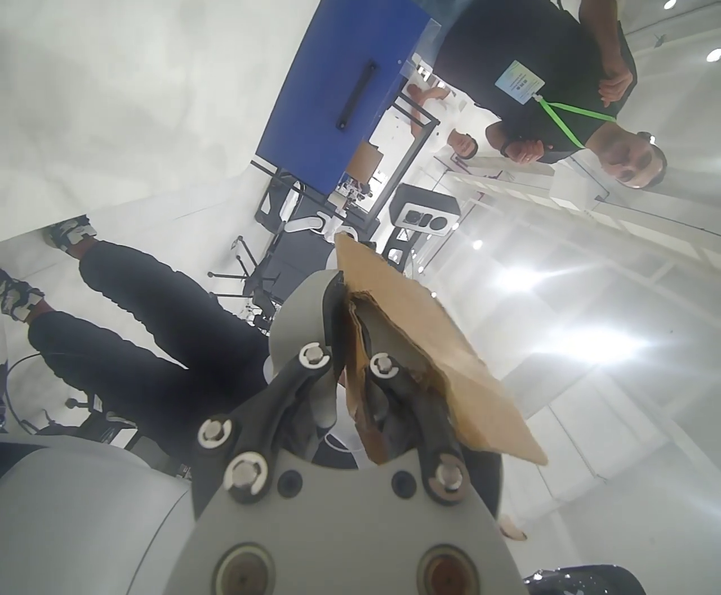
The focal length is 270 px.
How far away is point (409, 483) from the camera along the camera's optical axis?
2.42 inches

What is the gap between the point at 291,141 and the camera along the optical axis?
0.587 metres

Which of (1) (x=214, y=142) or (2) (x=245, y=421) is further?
(1) (x=214, y=142)

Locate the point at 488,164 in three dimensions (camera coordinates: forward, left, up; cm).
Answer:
(643.8, -338.6, 325.0)

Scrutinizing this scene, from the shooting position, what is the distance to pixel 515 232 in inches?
234.69

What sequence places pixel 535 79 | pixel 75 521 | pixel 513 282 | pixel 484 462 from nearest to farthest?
pixel 484 462 < pixel 75 521 < pixel 535 79 < pixel 513 282

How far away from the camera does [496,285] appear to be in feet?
18.832

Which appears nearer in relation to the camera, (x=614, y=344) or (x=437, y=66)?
(x=437, y=66)

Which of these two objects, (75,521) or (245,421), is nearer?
(245,421)

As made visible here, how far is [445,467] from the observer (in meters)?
0.060

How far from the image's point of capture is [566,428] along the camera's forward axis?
4403 millimetres

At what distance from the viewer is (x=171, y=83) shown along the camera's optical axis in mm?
219

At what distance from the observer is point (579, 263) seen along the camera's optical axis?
486.6 cm

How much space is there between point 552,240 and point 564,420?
3432 mm

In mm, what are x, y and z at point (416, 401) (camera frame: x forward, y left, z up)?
(79, -20, -31)

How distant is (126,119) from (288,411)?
264 mm

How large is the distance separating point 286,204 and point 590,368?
5362mm

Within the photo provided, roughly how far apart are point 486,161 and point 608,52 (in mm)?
6786

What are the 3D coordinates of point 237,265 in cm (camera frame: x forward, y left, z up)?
(340.6, 142.8, 41.0)

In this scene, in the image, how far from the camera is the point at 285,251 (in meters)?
4.026

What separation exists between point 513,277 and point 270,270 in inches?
193.01

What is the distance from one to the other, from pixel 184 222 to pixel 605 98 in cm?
218.3

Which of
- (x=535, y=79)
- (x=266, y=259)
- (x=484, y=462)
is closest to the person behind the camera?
(x=484, y=462)
